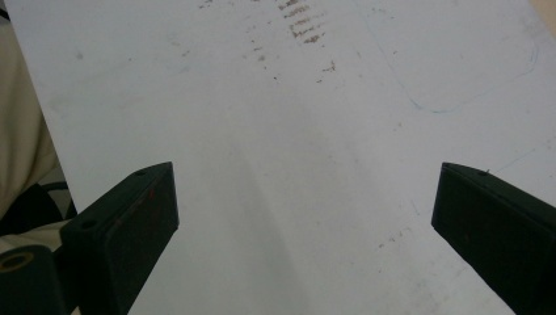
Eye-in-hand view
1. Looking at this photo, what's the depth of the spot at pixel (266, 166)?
approx. 9.5 inches
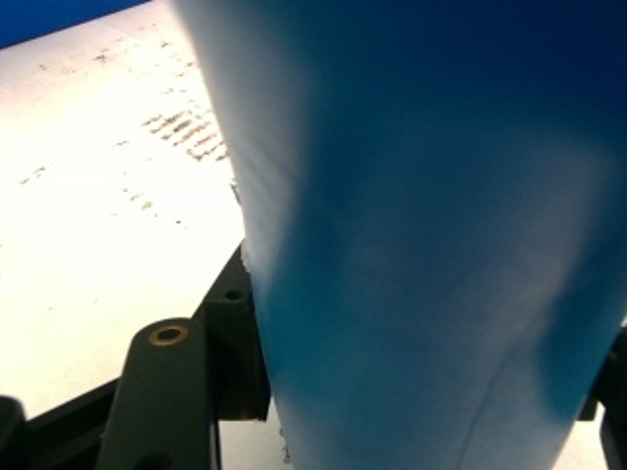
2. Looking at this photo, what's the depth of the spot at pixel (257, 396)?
approx. 3.2 inches
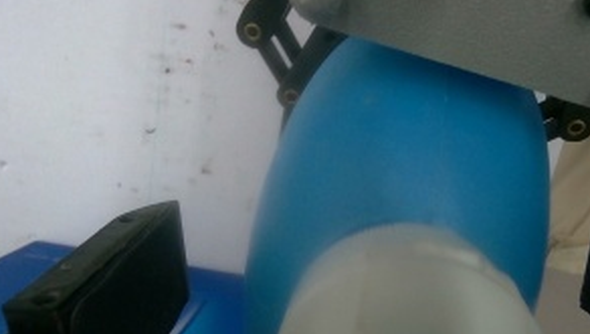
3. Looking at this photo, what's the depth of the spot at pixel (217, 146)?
approx. 13.4 inches
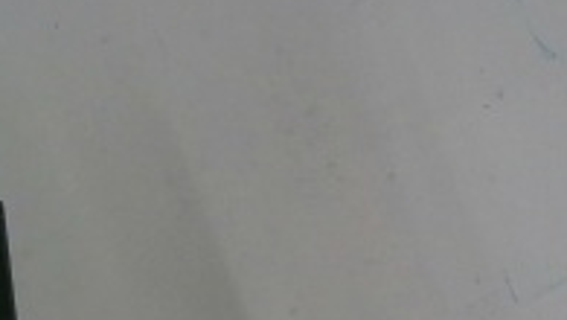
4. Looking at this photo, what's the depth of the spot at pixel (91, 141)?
approx. 8.8 inches
